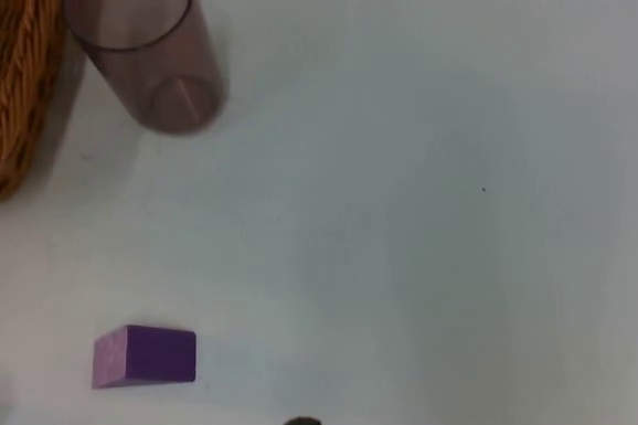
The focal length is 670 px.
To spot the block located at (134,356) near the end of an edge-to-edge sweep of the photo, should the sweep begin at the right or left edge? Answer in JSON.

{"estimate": "right"}

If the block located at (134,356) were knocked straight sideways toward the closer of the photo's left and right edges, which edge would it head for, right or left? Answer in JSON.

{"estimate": "left"}

